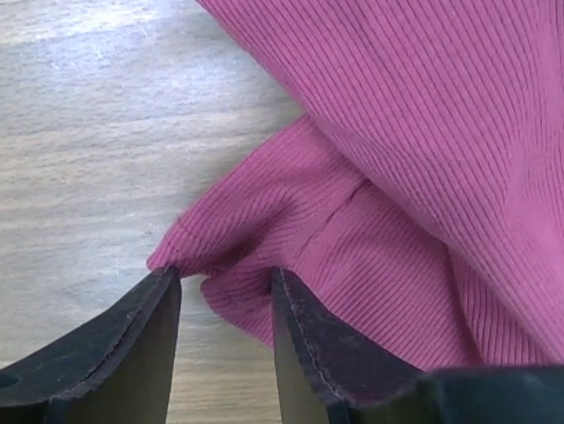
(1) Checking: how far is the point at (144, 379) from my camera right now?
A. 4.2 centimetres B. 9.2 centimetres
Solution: B
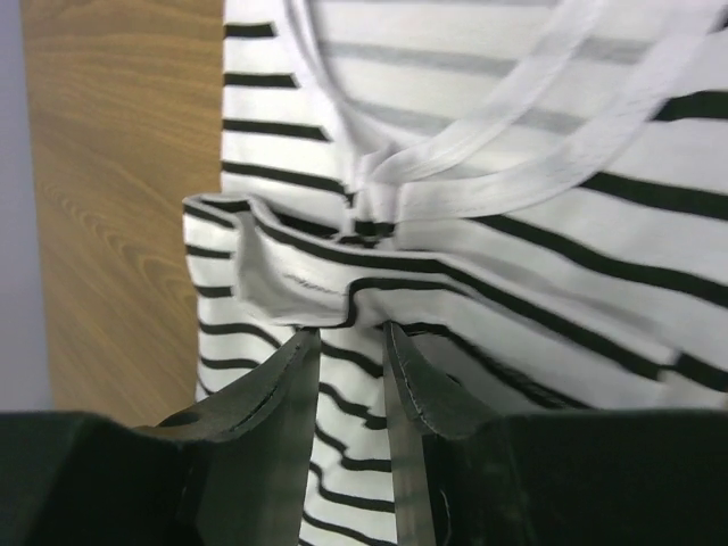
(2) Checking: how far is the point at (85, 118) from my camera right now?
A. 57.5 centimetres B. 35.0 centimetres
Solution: B
